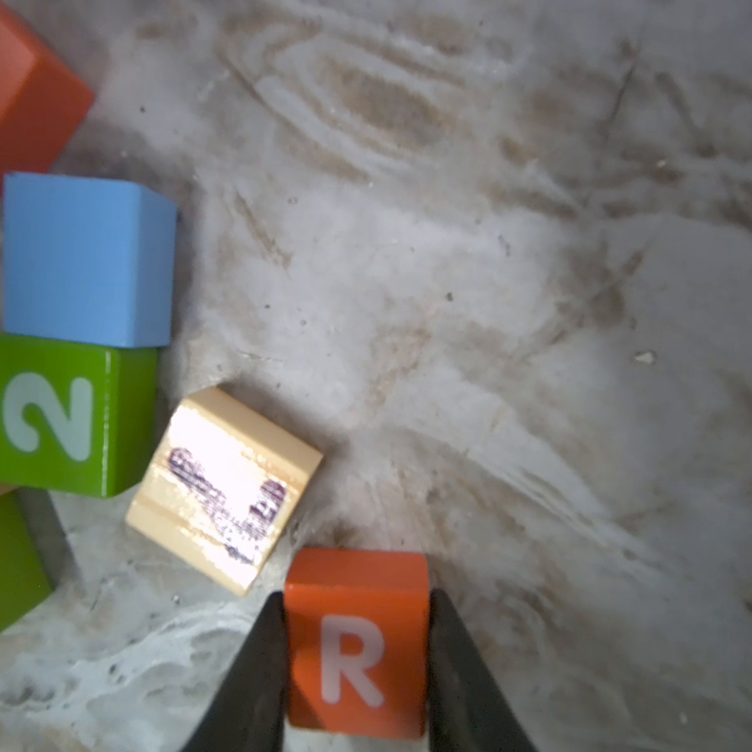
<question>What is the distance between the camera and the bench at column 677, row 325? Roughly is fine. Tell me briefly.</question>
<answer>0.09 metres or so.</answer>
<question>Looking at the picture, what's the actual width of the glared wood block? Roughly is fine. Tell me briefly.</question>
<answer>Close to 0.03 metres.</answer>
<question>Report the depth value at the glared wood block. Roughly is fine. Tell me briefly.</question>
<answer>I'd estimate 0.08 metres.</answer>
